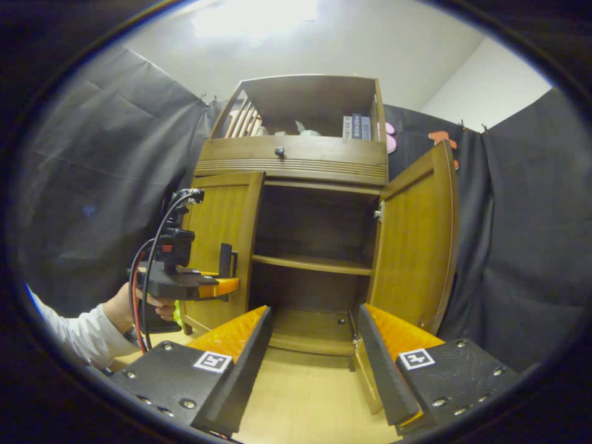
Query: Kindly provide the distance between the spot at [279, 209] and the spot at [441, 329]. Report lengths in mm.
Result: around 1051 millimeters
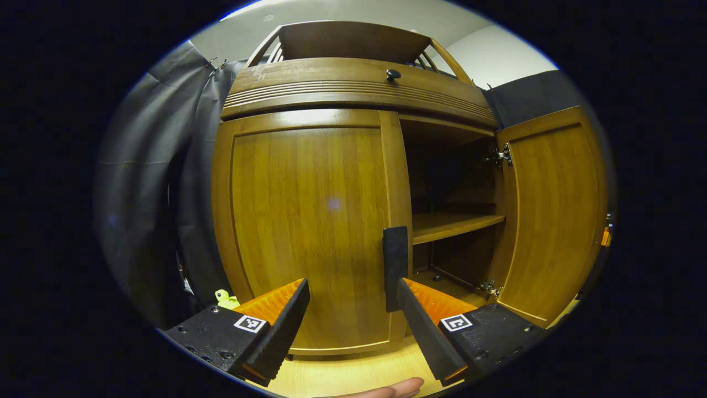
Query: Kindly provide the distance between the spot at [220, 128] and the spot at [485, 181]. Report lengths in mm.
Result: around 566 millimeters
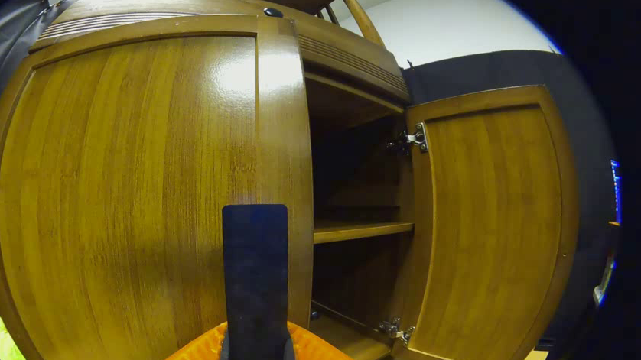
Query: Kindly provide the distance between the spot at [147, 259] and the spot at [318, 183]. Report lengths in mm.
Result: around 525 millimeters
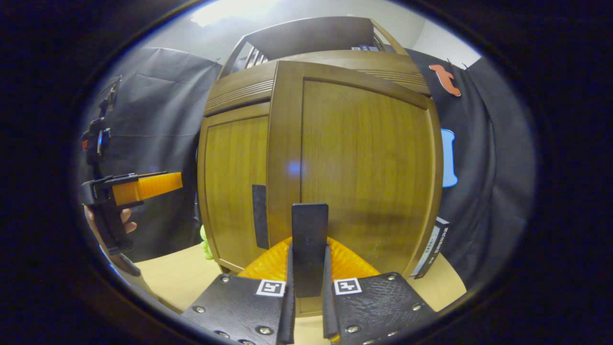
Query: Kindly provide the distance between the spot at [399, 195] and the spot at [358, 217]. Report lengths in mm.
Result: around 53 millimeters
